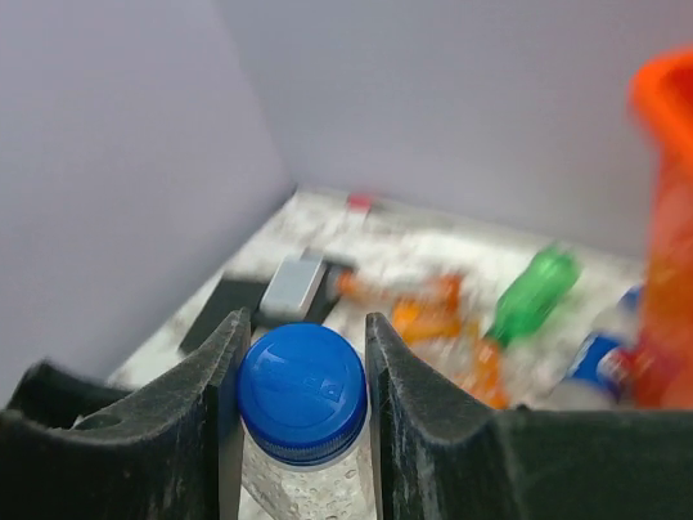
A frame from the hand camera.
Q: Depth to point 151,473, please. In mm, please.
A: 60 millimetres, roughly.
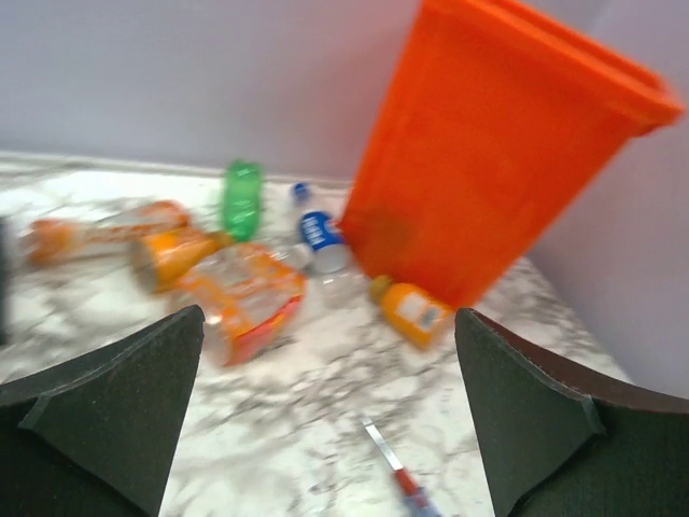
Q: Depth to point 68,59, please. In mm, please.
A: 526 millimetres, roughly.
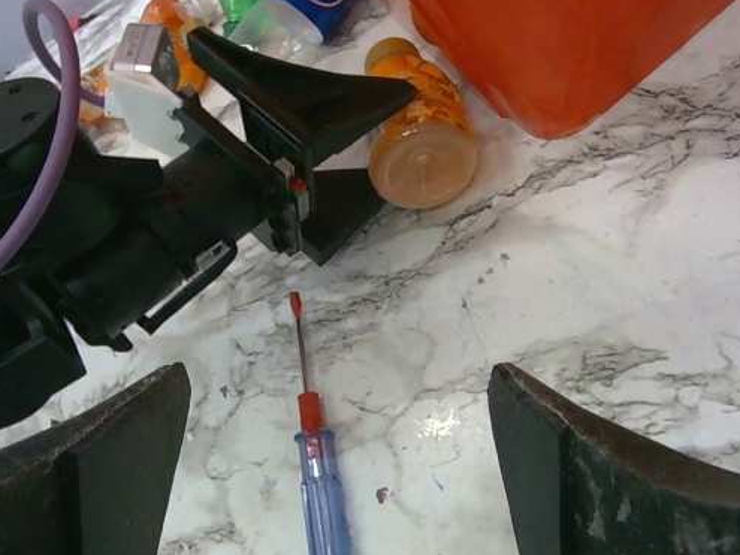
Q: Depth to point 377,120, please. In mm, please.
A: 313 millimetres, roughly.
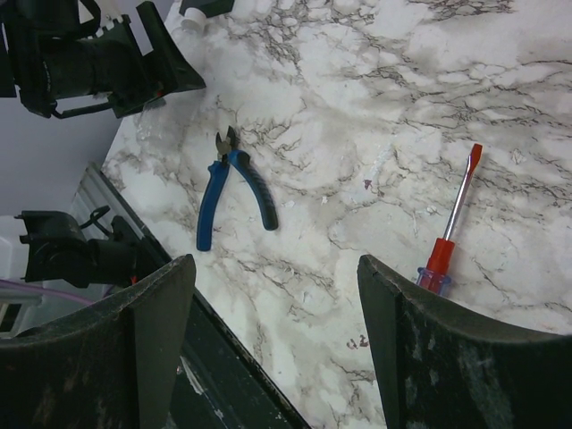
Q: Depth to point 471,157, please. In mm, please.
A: 252 millimetres, roughly.
